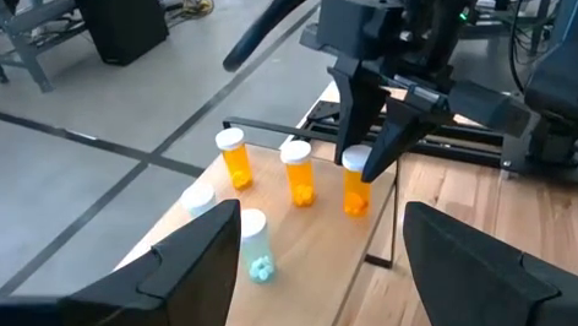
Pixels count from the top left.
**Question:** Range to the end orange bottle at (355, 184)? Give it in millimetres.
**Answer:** 328 millimetres

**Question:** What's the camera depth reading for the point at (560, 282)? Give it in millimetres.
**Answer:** 65 millimetres

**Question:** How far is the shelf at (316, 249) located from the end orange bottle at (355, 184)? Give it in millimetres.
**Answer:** 64 millimetres

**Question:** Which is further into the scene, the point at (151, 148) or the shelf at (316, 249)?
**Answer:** The point at (151, 148)

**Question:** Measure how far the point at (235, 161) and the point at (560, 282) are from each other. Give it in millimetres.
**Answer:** 334 millimetres

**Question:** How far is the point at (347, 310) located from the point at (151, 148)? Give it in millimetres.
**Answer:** 2012 millimetres

